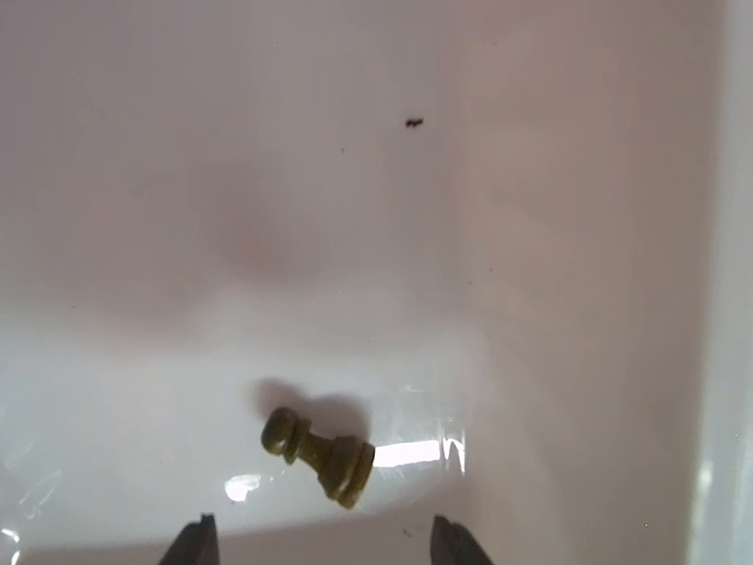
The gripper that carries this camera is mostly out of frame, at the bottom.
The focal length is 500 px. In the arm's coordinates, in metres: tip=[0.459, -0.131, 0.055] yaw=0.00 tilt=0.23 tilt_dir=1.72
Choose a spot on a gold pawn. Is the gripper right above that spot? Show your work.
Gold pawn: at (344, 456)
Spot straight below the gripper: (324, 452)
Error right in the image ≈ 0.005 m
Error up in the image ≈ 0.000 m
Image right, in the arm's axes = (cos(yaw), sin(yaw)) = (cos(0.00), sin(0.00)) = (1.000, 0.000)
Image up, in the arm's axes = (-sin(yaw), cos(yaw)) = (0.000, 1.000)
Move = error right · image right + error up · image up = 0.005 · (1.000, 0.000) + 0.000 · (0.000, 1.000) = (0.005, 0.000) m
Target = tip + move = (0.459, -0.131) + (0.005, 0.000) = (0.464, -0.131) m
Length of the move = √(0.005² + 0.000²) = 0.005 m
Lined up (within 0.02 m)? 0.005 < 0.02, so yes
